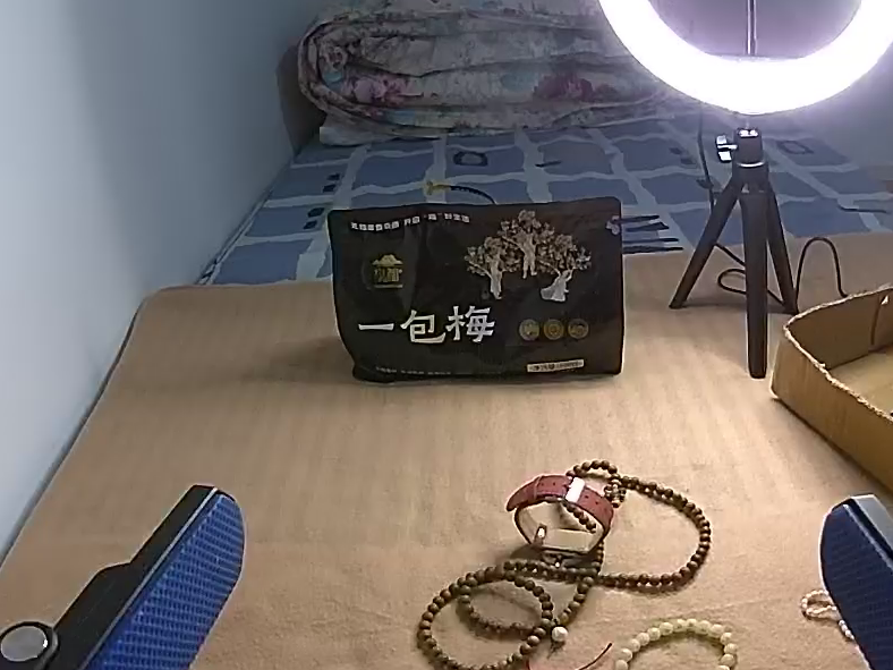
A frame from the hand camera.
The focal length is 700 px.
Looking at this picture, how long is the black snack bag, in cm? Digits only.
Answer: 23
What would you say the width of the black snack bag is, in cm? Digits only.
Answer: 14
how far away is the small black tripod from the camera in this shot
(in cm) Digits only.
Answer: 56
